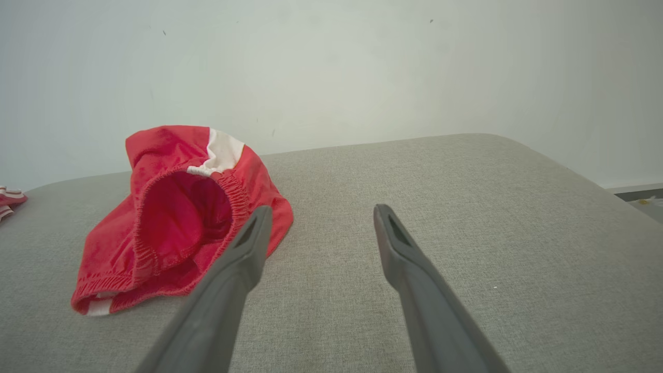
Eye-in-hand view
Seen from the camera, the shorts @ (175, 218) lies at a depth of twenty-two centimetres.
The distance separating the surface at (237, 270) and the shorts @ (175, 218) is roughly seventeen centimetres.
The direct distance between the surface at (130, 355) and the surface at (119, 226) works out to twelve centimetres.
